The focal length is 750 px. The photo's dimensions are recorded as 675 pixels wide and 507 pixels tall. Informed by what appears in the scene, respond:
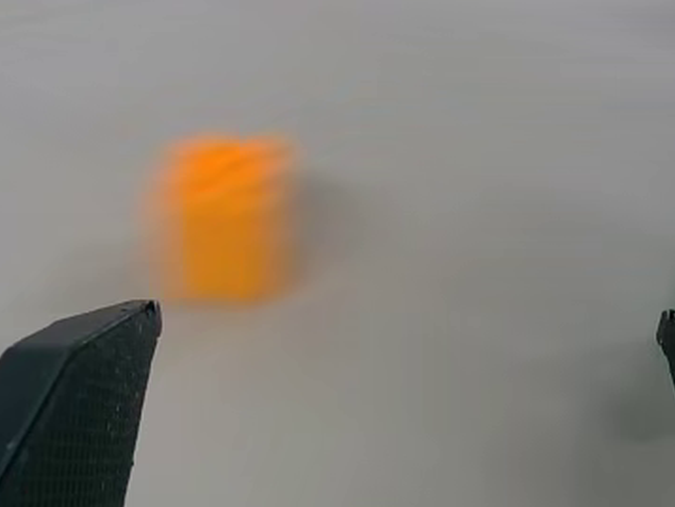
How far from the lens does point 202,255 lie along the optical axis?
0.213 metres

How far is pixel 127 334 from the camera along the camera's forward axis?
9.1 centimetres

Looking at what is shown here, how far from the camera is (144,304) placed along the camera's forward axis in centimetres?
10.1

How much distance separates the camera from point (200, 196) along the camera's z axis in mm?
204

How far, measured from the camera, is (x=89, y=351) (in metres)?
0.078

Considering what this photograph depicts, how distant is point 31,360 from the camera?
7.4 centimetres

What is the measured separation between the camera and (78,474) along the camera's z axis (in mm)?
73

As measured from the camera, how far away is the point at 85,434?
2.95 inches
